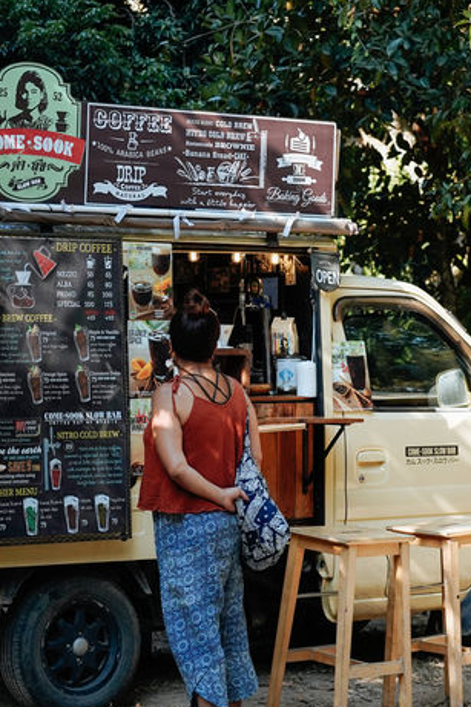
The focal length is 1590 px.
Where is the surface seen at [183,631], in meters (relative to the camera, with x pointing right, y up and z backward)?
(-0.22, -1.16, -6.81)

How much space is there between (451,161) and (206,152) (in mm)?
3682

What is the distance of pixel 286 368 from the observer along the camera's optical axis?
8385 mm

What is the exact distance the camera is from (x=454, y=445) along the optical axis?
887 centimetres

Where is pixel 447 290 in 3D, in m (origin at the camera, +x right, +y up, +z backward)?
(1.81, 0.54, -13.61)

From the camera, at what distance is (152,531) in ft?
25.6

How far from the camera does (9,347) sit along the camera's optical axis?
7.25m

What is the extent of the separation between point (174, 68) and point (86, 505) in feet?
26.0

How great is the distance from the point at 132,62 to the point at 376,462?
6.73m

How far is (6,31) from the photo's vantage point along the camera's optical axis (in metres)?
13.9

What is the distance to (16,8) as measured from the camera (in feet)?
45.1

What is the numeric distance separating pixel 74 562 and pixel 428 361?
2.59m

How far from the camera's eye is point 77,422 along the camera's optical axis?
24.4 ft

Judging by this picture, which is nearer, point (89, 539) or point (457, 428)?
point (89, 539)

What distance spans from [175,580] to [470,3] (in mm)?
4994

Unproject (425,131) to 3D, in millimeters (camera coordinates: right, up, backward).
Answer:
(1440, 1679, -11923)

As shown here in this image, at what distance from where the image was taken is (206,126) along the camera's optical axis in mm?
7895

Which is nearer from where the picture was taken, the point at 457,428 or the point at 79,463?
the point at 79,463

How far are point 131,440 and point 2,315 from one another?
95cm

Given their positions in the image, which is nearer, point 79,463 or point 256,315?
point 79,463

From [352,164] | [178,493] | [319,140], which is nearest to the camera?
[178,493]

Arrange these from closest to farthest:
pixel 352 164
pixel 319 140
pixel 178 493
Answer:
1. pixel 178 493
2. pixel 319 140
3. pixel 352 164

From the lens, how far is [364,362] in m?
8.71
